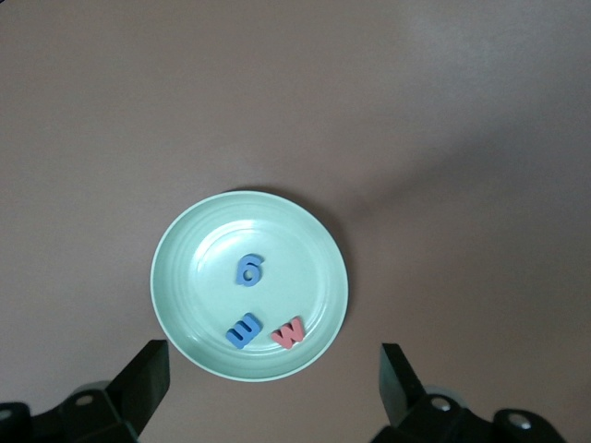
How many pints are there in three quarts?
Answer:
There are six pints in three quarts.
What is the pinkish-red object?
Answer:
It is a small letter-shaped piece that looks like a W or an M.
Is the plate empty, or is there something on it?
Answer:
The plate is not empty; it has a few small items on it.
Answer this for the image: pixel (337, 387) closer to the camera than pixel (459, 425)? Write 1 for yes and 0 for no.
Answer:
0
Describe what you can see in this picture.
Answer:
A round, pale green plate sits on a plain greyish-brown surface, holding two blue pieces and one pinkish-red piece shaped like letters or numbers. Two black gripper fingers reach in from the bottom corners, and soft shadows fall across the surface.
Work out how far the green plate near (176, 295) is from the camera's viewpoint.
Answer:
Approx. 37.8 cm.
